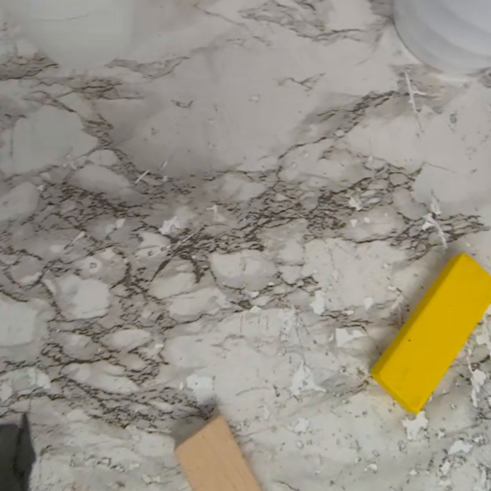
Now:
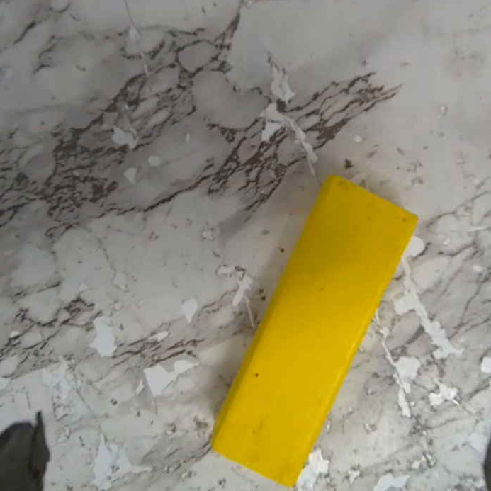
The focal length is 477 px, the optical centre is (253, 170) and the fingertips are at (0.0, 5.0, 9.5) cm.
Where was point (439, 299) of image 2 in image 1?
out of view
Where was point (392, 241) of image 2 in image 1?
[487, 292]
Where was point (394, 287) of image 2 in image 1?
[478, 328]
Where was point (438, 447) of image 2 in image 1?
[490, 432]
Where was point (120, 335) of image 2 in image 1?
[327, 304]
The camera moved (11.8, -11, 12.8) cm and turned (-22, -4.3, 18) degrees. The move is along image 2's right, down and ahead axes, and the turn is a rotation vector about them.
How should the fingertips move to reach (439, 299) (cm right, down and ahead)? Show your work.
In image 1: out of view, so can't triangulate
Depth by eye ≈ 16.5 cm
Right of the camera ≈ 6.4 cm
Down from the camera ≈ 4.2 cm
Offset = (right, down, depth) − fingertips = (6.4, 4.2, 16.5) − (0.0, 5.0, 9.5) = (6.4, -0.8, 7.0) cm
Between the fingers? no
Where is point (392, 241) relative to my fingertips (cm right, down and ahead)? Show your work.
In image 1: (487, 292)
Lens distortion: small
Corrected for the turn = (487, 292) rotated by (22, 4.3, -18) degrees = (533, 22)
Parallax in y = 22 − 241 = -219 px
Pixels from centre = 22 − 170 = -148 px
Depth = (focal length × move down − pixels from centre × move ahead) ÷ parallax = (477 × (-11) − (-148) × 12.8) ÷ (-219) = (-5247 − (-1894.4)) ÷ (-219) = -3352.6 ÷ (-219) = 15.3 cm
Right of the camera ≈ 4.4 cm
Down from the camera ≈ 2.1 cm
Offset = (right, down, depth) − fingertips = (4.4, 2.1, 15.3) − (0.0, 5.0, 9.5) = (4.4, -2.9, 5.8) cm
Between the fingers? no
